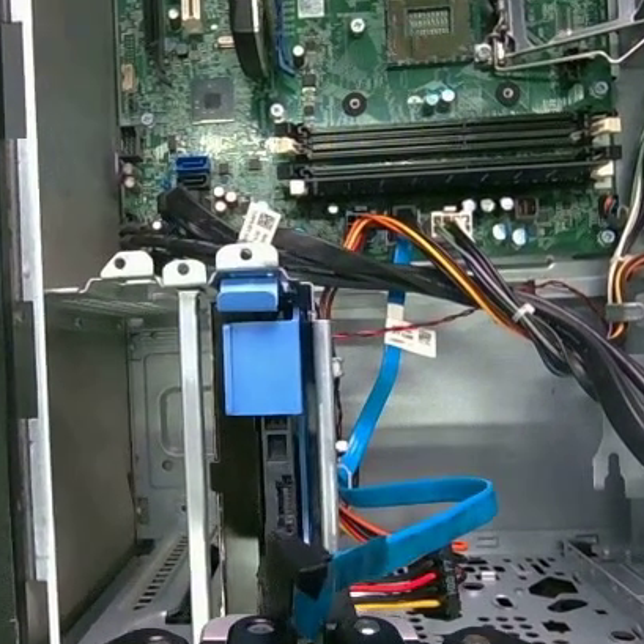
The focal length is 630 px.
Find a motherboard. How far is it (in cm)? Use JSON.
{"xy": [392, 57], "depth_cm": 30.8}
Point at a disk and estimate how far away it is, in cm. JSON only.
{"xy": [263, 358], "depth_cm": 17.5}
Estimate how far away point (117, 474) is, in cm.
29.7
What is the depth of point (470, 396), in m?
0.325
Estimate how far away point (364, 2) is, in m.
0.310
